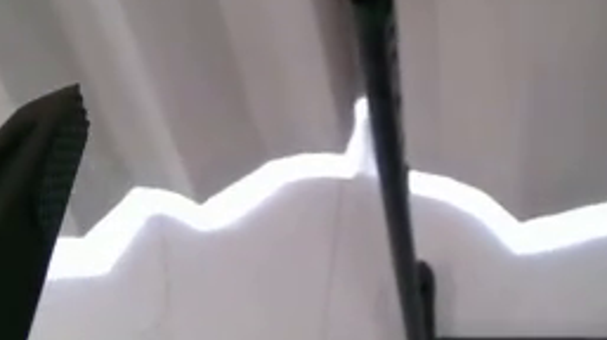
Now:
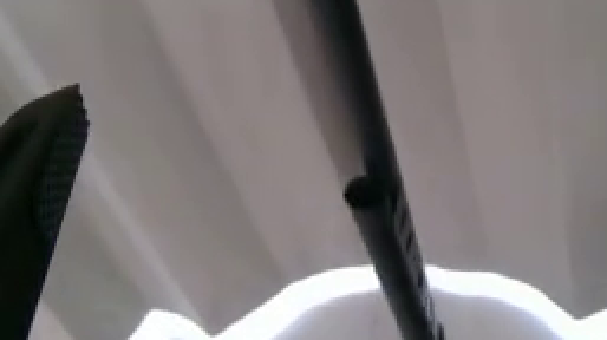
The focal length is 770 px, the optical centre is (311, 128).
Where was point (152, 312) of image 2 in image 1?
[136, 189]
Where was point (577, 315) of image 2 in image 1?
[520, 218]
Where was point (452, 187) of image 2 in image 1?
[425, 90]
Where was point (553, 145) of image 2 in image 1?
[522, 53]
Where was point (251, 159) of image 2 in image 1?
[246, 41]
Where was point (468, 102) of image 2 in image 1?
[451, 4]
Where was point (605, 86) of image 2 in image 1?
out of view
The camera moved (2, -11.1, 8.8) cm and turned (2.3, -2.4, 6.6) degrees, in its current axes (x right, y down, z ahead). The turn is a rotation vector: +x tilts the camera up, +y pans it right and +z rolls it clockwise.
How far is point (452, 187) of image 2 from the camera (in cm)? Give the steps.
Match in image 1: (425, 90)
Lens distortion: small
Without the rotation = (425, 90) rotated by (-2.3, 2.4, -6.6) degrees = (455, 106)
Shift in y = 106 - 187 = -81 px
Pixels from centre = 106 - 128 = -22 px
Depth = (focal length · move down - pixels from centre · move ahead) / shift = (770 · (-11.1) - (-22) · 8.8) / (-81) = (-8547 - (-193.6)) / (-81) = -8353.4 / (-81) = 103.1 cm
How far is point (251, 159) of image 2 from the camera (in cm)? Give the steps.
Match in image 1: (246, 41)
Lens distortion: small
Without the rotation = (246, 41) rotated by (-2.3, 2.4, -6.6) degrees = (271, 78)
Shift in y = 78 - 159 = -81 px
Pixels from centre = 78 - 128 = -50 px
Depth = (focal length · move down - pixels from centre · move ahead) / shift = (770 · (-11.1) - (-50) · 8.8) / (-81) = (-8547 - (-440)) / (-81) = -8107 / (-81) = 100.1 cm
